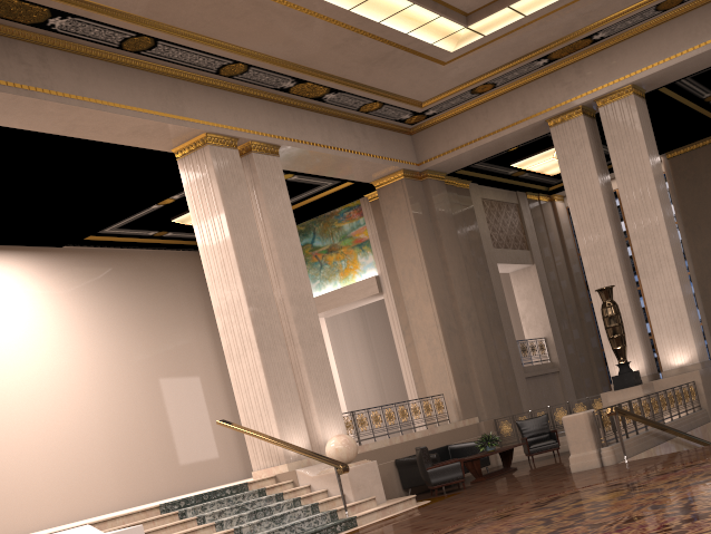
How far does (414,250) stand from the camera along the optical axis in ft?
67.0

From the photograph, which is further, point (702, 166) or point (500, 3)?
point (702, 166)

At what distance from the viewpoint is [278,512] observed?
13.5 meters

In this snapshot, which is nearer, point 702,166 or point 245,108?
point 245,108

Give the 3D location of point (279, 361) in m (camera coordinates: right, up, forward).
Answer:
(-1.21, -1.50, 15.61)

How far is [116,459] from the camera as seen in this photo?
19.6 meters

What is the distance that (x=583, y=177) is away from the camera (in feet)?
62.7

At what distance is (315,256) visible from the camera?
22810mm

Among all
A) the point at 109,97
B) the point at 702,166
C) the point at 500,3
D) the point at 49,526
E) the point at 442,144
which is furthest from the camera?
the point at 702,166

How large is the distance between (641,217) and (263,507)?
938cm

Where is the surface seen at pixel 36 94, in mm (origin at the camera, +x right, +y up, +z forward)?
(-4039, 2136, 13242)

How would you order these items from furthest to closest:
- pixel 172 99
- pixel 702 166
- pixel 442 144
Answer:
1. pixel 702 166
2. pixel 442 144
3. pixel 172 99

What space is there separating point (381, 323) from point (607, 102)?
1170cm

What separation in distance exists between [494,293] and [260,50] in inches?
351

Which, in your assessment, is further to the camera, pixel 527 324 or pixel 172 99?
pixel 527 324

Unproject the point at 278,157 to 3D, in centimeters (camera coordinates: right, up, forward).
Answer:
(-130, 180, 1726)

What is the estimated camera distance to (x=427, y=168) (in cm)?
2099

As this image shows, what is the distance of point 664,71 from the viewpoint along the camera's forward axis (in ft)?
60.2

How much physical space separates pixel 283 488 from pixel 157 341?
7.76m

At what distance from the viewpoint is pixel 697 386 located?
17.5 metres

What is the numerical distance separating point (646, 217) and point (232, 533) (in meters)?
10.2

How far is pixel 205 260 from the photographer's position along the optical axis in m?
15.9

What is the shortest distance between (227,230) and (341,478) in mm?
4266
